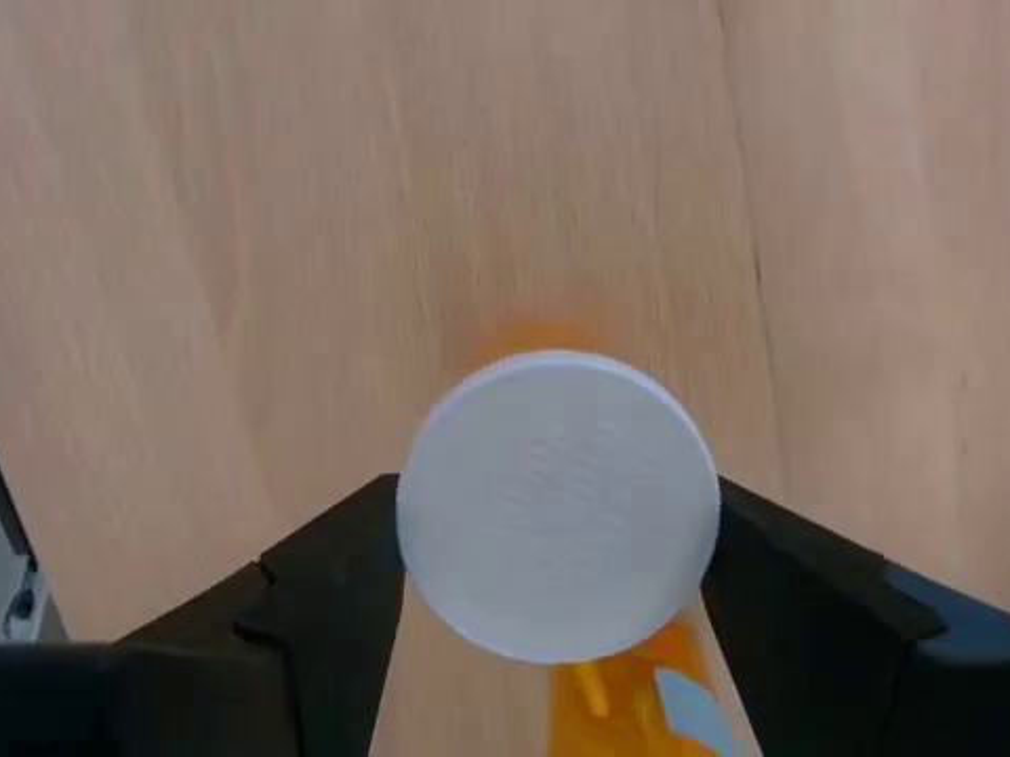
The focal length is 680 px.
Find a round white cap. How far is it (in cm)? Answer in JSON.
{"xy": [560, 495], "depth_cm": 9.1}
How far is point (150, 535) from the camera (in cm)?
18.1
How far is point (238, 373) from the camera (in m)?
0.17
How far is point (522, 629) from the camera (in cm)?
9.5
